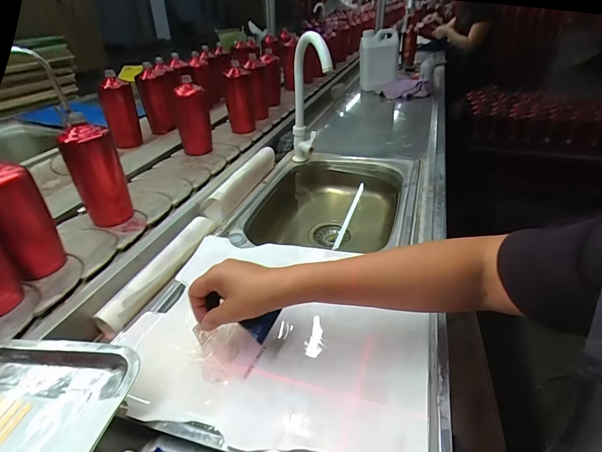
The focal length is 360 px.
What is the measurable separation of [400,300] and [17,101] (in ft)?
8.36

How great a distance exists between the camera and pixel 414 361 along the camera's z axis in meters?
0.42

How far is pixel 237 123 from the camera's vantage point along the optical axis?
3.883ft

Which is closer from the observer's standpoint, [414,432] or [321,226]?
[414,432]

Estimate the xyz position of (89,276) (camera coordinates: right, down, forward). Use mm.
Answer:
(-327, 77, 559)

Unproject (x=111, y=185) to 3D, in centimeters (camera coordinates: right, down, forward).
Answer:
(-35.6, -7.5, 68.0)

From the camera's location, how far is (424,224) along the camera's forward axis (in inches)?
26.07

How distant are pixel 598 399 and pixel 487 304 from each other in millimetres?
170

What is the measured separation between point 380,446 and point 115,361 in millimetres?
280

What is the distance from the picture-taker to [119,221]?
708mm

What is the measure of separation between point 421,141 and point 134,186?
76.1cm

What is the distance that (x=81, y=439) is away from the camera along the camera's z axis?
1.050ft

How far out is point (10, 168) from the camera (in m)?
0.51

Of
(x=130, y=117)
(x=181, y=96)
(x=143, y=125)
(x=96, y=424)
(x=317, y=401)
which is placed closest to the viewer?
(x=96, y=424)

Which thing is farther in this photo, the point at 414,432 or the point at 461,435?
the point at 461,435

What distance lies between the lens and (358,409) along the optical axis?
0.37 meters

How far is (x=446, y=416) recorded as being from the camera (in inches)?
13.55

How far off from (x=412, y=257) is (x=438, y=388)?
0.14 meters

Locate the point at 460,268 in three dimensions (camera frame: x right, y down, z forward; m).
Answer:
(0.165, 0.044, 0.374)

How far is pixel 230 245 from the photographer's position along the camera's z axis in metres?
0.61

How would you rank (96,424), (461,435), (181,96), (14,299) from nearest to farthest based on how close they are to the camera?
(96,424) → (14,299) → (461,435) → (181,96)

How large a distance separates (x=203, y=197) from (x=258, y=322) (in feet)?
1.29

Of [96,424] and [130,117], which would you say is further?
[130,117]
